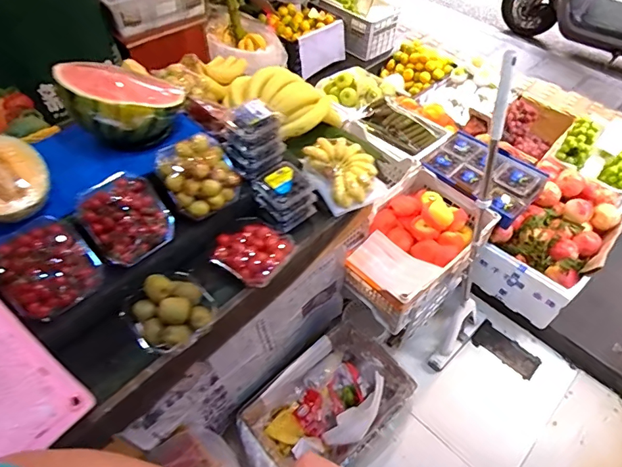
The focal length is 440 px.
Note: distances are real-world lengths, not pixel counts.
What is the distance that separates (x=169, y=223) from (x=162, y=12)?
66.16 inches

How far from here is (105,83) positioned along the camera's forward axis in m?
0.88

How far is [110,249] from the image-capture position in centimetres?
80.7

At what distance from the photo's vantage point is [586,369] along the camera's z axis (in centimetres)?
170.3

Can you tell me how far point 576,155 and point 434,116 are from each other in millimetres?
649

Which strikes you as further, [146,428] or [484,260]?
[484,260]

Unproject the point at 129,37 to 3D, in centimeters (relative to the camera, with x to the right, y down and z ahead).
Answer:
(-86.9, -94.1, 210.6)

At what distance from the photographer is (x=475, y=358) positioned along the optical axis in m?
1.78

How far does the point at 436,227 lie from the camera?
1578 millimetres

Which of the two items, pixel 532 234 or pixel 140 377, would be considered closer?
pixel 140 377

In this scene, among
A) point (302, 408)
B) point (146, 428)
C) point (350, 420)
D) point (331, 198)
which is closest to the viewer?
point (331, 198)

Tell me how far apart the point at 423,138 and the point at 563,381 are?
1.11 meters

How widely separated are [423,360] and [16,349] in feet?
4.68

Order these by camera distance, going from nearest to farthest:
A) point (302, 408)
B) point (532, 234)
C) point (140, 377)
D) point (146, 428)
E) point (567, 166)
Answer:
1. point (140, 377)
2. point (146, 428)
3. point (302, 408)
4. point (532, 234)
5. point (567, 166)

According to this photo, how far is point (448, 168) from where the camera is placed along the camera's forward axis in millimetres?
1701

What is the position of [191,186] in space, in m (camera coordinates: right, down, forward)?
(-0.234, -0.092, 0.862)

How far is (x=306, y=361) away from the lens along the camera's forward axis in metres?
1.47

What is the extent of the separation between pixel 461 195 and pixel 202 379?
1114 millimetres

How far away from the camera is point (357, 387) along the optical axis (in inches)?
60.59

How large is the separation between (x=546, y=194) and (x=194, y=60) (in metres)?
1.39

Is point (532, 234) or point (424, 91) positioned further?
point (424, 91)

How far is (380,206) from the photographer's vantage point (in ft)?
5.31

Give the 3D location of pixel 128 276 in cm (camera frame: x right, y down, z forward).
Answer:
(-34.6, 8.2, 83.2)
